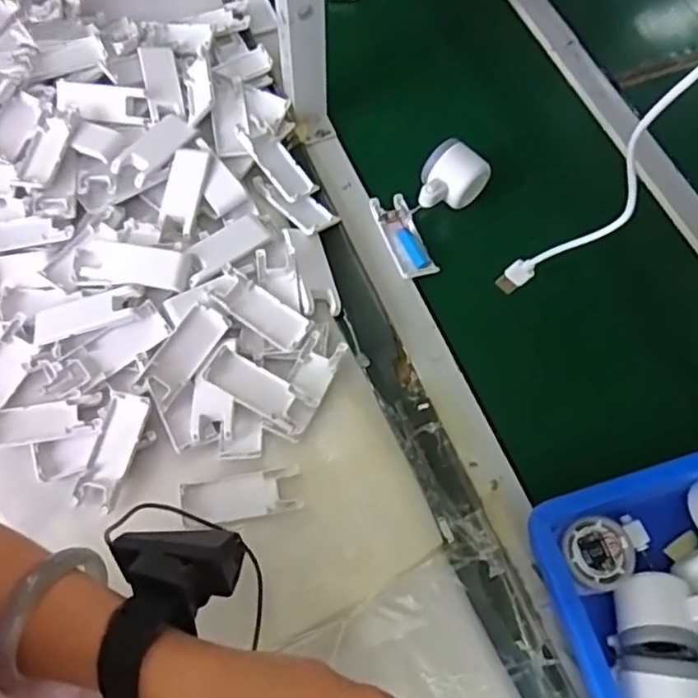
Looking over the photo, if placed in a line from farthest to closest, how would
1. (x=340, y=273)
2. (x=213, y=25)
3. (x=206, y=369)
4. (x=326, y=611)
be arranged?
(x=213, y=25) → (x=340, y=273) → (x=206, y=369) → (x=326, y=611)

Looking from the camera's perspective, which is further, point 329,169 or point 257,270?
point 329,169

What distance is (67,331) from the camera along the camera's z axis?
0.587 m

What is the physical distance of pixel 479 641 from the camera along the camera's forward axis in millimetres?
525

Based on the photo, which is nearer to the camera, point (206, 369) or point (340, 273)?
point (206, 369)

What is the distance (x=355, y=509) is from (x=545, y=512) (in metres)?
0.159

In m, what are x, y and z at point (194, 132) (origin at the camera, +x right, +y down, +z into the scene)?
(-0.167, -0.234, 0.699)

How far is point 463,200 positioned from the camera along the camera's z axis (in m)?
0.704

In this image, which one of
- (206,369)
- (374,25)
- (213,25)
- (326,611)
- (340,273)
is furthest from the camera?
(374,25)

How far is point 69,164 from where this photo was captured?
672mm

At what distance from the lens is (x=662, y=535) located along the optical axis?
1.856ft

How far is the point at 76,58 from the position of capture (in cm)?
72.8

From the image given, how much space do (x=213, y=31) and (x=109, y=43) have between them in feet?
0.396

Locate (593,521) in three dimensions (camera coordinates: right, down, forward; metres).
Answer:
(0.197, 0.139, 0.518)

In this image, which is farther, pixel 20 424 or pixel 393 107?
pixel 393 107

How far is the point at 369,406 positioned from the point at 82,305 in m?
0.283

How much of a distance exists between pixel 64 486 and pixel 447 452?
342 millimetres

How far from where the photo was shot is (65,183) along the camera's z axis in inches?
26.11

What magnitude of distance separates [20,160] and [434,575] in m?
0.576

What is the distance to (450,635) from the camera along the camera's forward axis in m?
0.528

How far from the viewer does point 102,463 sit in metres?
0.567

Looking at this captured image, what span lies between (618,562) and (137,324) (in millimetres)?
457

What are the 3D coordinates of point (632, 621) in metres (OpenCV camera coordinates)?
(0.215, 0.207, 0.488)
